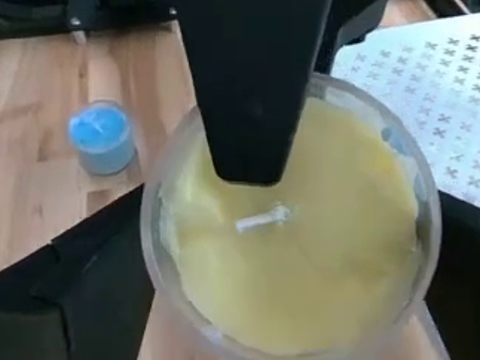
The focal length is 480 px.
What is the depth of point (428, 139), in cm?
24.7
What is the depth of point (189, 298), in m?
0.080
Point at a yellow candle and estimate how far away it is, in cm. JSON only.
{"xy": [293, 250], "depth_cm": 7.9}
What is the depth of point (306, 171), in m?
0.082
